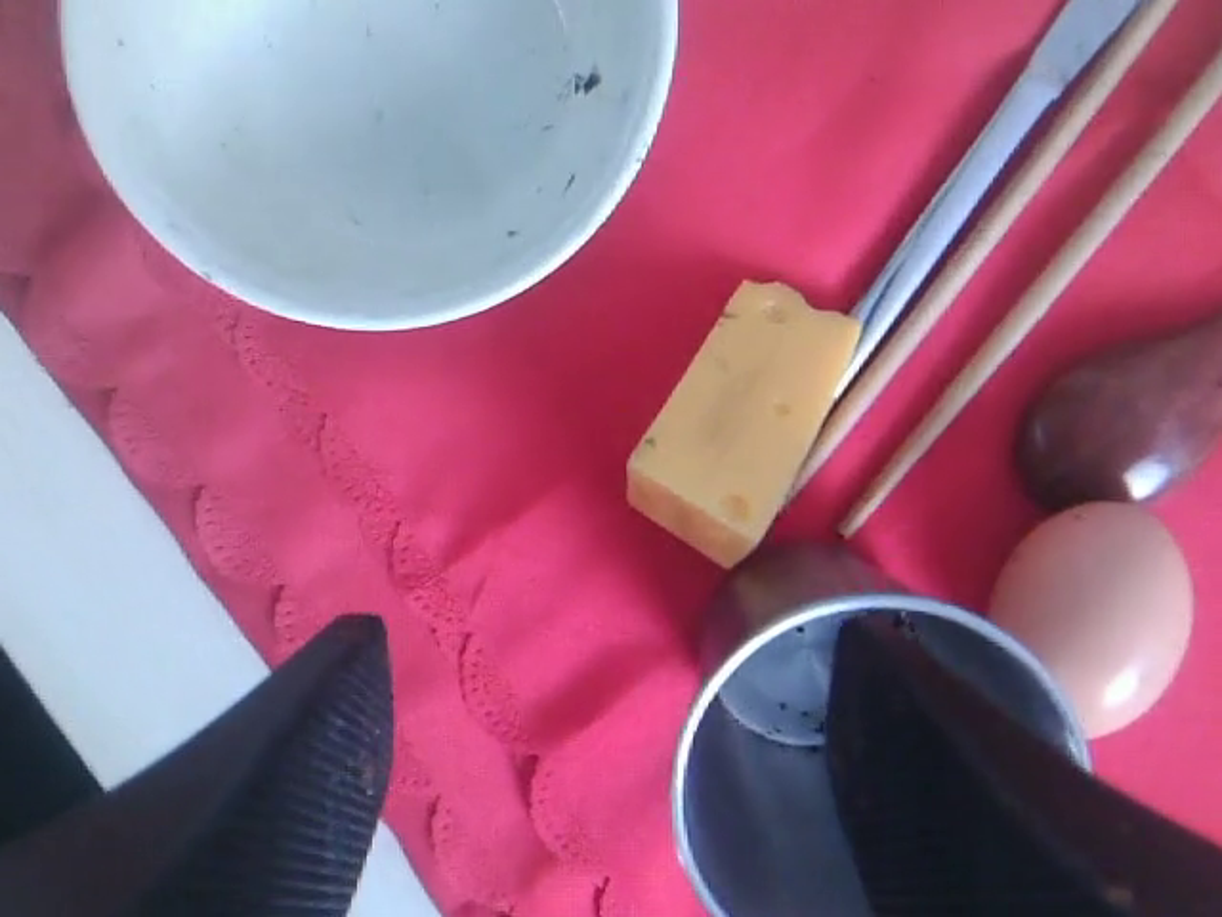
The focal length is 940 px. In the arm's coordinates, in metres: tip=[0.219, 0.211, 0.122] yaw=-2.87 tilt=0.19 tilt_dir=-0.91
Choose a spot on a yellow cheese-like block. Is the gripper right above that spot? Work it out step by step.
Yellow cheese-like block: pixel (715, 467)
Going straight down, the gripper lands at: (638, 494)
Offset right in the image ≈ 0.017 m
Offset up in the image ≈ 0.008 m
Image right, in the arm's axes = (cos(yaw), sin(yaw)) = (cos(-2.87), sin(-2.87)) = (-0.963, -0.268)
Image up, in the arm's axes = (-sin(yaw), cos(yaw)) = (0.268, -0.963)
Move = offset right × image right + offset up × image up = 0.017 × (-0.963, -0.268) + 0.008 × (0.268, -0.963) = (-0.014, -0.012) m
Target = tip + move = (0.219, 0.211) + (-0.014, -0.012) = (0.205, 0.199) m
Length of the move = √((-0.014)² + (-0.012)²) = 0.018 m
Lined up (within 0.02 m)? 0.018 < 0.02, so yes
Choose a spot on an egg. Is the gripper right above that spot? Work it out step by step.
Egg: pixel (1093, 591)
Going straight down, the gripper lands at: (638, 494)
Offset right in the image ≈ 0.104 m
Offset up in the image ≈ -0.019 m
Image right, in the arm's axes = (cos(yaw), sin(yaw)) = (cos(-2.87), sin(-2.87)) = (-0.963, -0.268)
Image up, in the arm's axes = (-sin(yaw), cos(yaw)) = (0.268, -0.963)
Move = offset right × image right + offset up × image up = 0.104 × (-0.963, -0.268) + (-0.019) × (0.268, -0.963) = (-0.105, -0.010) m
Target = tip + move = (0.219, 0.211) + (-0.105, -0.010) = (0.114, 0.201) m
Length of the move = √((-0.105)² + (-0.010)²) = 0.105 m
Lined up (within 0.02 m)? 0.105 ≥ 0.02, so no
